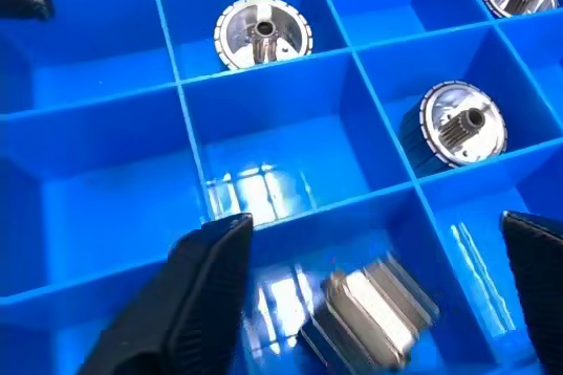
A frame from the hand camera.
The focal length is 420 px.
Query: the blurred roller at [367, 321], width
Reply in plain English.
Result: Around 3.3 cm across.
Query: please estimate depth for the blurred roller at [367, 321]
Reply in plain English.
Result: It's about 10.4 cm away.
